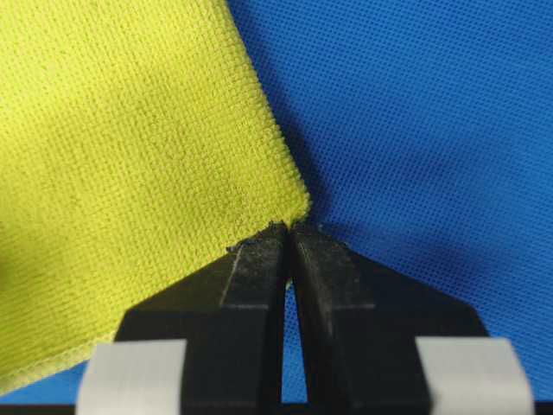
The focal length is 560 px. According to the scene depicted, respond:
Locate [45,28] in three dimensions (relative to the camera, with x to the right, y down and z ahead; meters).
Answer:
(-0.069, -0.057, 0.170)

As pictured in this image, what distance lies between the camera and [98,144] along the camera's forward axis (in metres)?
0.166

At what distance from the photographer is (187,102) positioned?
0.542 ft

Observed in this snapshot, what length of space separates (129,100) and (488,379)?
0.128 meters

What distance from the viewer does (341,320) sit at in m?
0.086

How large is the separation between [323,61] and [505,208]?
70 millimetres

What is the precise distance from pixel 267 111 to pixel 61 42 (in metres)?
0.066

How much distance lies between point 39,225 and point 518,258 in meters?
0.143

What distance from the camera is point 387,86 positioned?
170 mm

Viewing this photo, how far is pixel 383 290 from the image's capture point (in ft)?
0.318

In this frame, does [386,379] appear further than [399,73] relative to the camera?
No

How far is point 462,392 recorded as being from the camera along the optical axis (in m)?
0.077

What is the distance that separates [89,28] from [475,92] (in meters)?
0.118

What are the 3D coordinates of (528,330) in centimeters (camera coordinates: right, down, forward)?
(7.6, 3.4, 16.8)

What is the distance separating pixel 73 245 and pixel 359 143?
3.58 inches

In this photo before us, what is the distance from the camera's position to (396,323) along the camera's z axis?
8.3cm

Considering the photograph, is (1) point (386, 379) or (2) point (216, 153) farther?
(2) point (216, 153)

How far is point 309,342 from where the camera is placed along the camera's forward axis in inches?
4.72

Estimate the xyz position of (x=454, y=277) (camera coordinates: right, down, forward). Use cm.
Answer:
(5.5, 1.9, 17.0)

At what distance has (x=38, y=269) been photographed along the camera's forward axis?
0.545 feet

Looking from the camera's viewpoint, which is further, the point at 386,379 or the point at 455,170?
the point at 455,170
